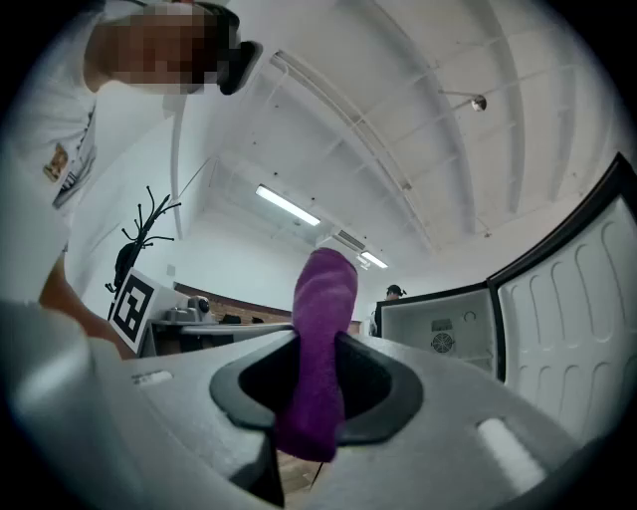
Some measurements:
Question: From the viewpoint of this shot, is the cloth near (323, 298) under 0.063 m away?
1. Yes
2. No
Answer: 2

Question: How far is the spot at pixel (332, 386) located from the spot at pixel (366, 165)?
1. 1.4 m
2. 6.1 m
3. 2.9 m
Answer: 3

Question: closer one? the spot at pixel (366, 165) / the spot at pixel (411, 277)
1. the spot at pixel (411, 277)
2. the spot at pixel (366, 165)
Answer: 2

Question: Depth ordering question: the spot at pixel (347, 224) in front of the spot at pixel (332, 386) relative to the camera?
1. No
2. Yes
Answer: 1

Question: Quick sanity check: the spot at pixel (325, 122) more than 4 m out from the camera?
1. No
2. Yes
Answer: 1

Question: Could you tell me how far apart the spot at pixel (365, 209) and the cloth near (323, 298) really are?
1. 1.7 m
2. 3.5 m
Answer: 2

